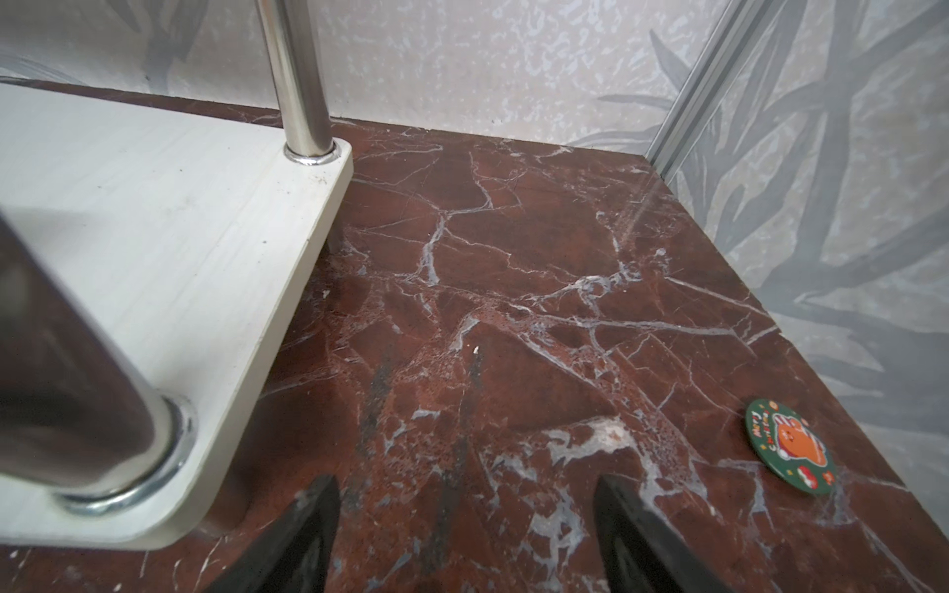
### How far does the hand have to reach forward to get level with the round badge? Round it. Don't use digits.
seven centimetres

### The gripper needs to line up with the round badge; what side-to-side move does that take? Round it. Don't use digits.
nineteen centimetres to the right

